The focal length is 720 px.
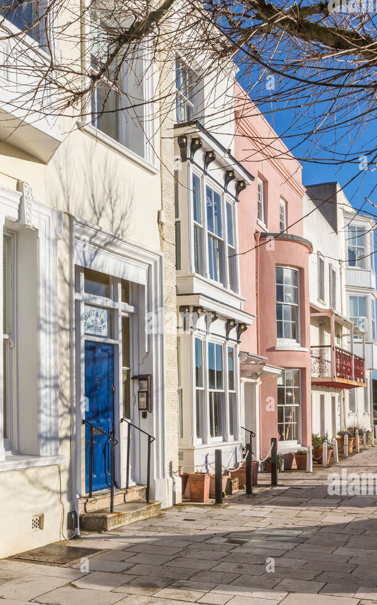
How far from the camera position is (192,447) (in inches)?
484

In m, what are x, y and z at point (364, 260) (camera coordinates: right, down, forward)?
(8.00, -1.89, 32.93)

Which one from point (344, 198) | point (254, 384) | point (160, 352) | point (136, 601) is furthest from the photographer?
point (344, 198)

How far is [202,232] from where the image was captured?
43.4ft

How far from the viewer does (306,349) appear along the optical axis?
63.5 ft

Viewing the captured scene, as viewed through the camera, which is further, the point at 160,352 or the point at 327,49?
the point at 160,352

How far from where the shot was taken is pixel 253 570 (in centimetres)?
664

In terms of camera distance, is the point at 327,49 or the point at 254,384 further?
the point at 254,384

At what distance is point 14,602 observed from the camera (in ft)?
17.8

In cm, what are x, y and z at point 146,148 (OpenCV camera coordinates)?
(-64, -233, 1108)

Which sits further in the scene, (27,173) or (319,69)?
(27,173)

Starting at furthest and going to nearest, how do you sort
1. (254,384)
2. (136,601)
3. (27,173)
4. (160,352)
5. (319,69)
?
(254,384) > (160,352) > (27,173) > (136,601) > (319,69)

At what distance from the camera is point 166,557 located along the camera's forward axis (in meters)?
7.11

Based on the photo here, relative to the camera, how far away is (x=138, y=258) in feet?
34.9

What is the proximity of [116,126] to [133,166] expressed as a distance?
2.47 feet

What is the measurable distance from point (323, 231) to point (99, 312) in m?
19.2

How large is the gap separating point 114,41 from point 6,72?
111 inches

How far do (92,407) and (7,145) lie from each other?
12.0ft

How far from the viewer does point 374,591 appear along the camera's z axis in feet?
19.4

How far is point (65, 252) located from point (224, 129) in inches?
295

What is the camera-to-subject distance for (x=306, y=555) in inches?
288

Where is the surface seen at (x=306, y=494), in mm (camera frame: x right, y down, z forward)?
(2060, 3361, 12354)

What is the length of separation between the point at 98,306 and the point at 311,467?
876 centimetres
